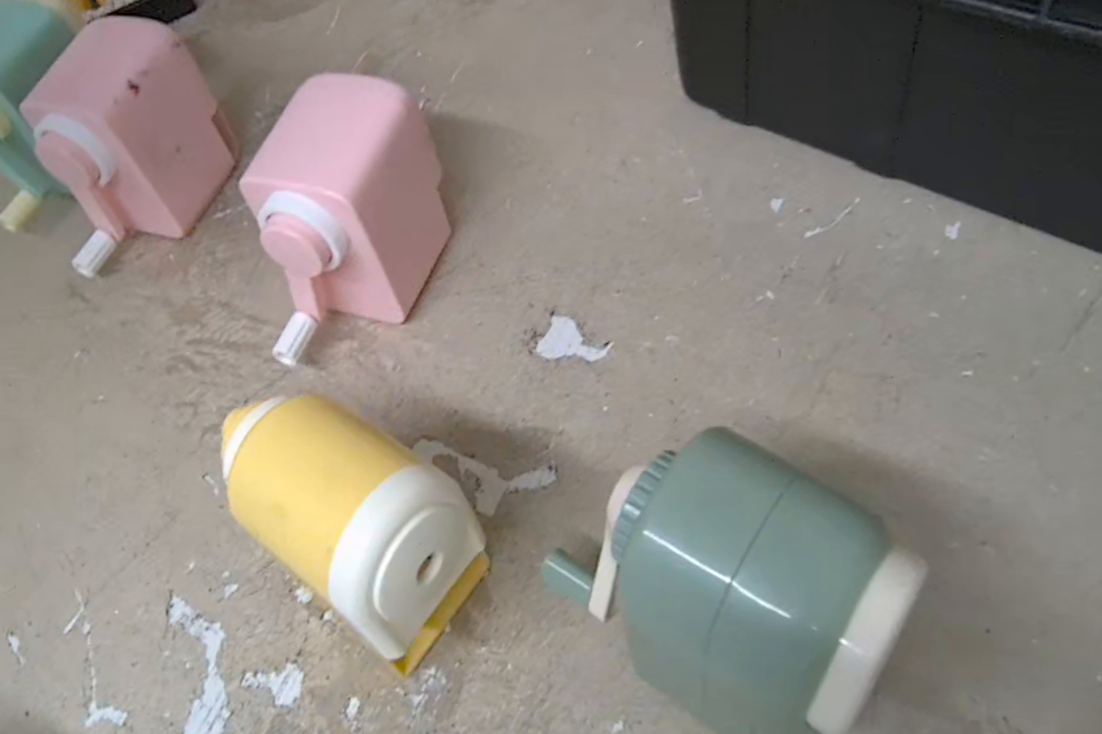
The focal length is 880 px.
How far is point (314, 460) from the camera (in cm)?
25.1
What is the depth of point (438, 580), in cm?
26.1
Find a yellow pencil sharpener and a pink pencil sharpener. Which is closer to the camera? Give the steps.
Yellow pencil sharpener: at (348, 510), depth ≈ 23.9 cm
Pink pencil sharpener: at (341, 184), depth ≈ 32.8 cm
Compare the depths: 23.9 < 32.8
Closer: yellow pencil sharpener
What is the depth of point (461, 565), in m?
0.27
